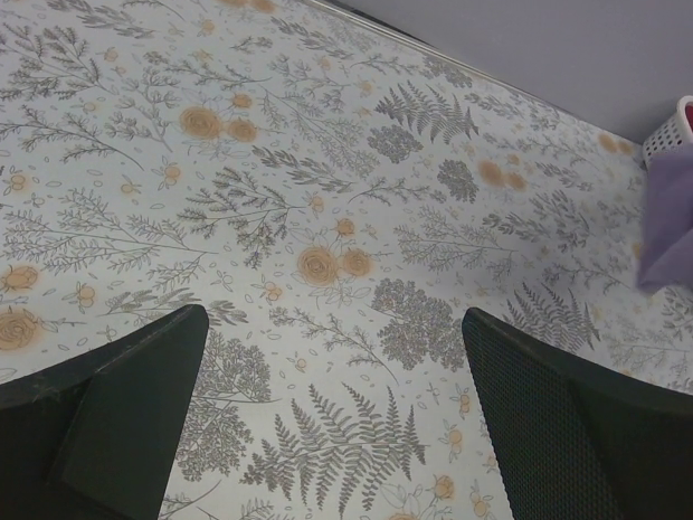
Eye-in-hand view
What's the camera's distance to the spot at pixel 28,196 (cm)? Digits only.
33.5
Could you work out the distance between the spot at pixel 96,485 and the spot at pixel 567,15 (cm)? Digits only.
74.0
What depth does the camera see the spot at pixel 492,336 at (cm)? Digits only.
12.2
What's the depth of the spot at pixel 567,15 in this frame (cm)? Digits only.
60.9
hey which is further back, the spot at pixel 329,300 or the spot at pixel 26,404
spot at pixel 329,300
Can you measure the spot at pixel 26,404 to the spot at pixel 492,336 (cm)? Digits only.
10.6
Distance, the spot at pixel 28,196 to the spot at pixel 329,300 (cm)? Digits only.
25.8
